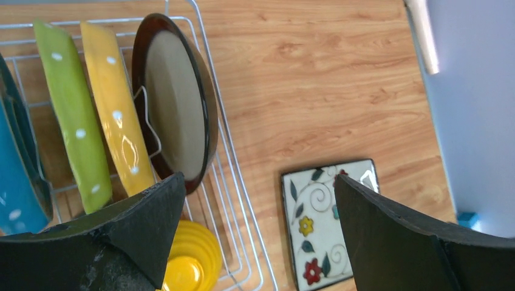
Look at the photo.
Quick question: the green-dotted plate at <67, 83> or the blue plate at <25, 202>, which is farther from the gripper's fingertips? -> The blue plate.
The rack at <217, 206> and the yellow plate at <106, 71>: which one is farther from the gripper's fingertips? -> The rack.
